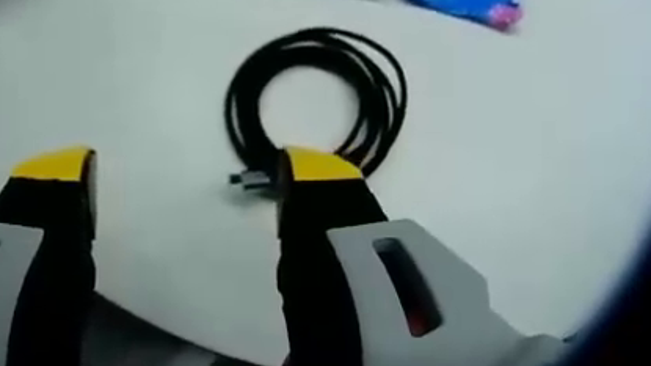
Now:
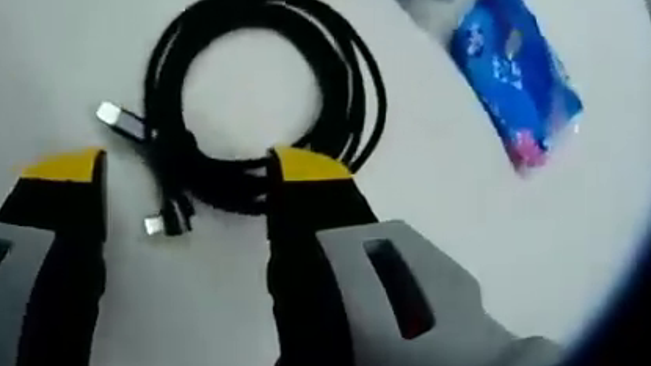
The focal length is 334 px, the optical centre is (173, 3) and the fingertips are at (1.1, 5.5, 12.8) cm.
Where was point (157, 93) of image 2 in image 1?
[247, 148]
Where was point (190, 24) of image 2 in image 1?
[241, 91]
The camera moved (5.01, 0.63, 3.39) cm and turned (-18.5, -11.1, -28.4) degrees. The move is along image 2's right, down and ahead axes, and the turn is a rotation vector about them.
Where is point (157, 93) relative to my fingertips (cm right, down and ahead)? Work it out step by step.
In image 1: (247, 148)
Lens distortion: large, but it has little effect on this depth
With the camera's turn undone = (247, 148) rotated by (18.5, 11.1, 28.4) degrees = (255, 71)
Disparity in x = 255 - 157 = 98 px
Pixels from centre = 255 - 173 = 82 px
Depth = (focal length * move right - pixels from centre * move ahead) / disparity = (334 * 5.01 - 82 * 3.39) / 98 = (1673.34 - 277.98) / 98 = 1395.36 / 98 = 14.2 cm
Right of the camera = (x - centre x) * depth / focal length = (157 - 173) * 14.2 / 334 = -0.7 cm
Down from the camera = (y - centre y) * depth / focal length = (93 - 3) * 14.2 / 334 = 3.8 cm
Offset = (right, down, depth) - fingertips = (-0.7, 3.8, 14.2) - (1.1, 5.5, 12.8) = (-1.8, -1.7, 1.4) cm
Between the fingers? maybe
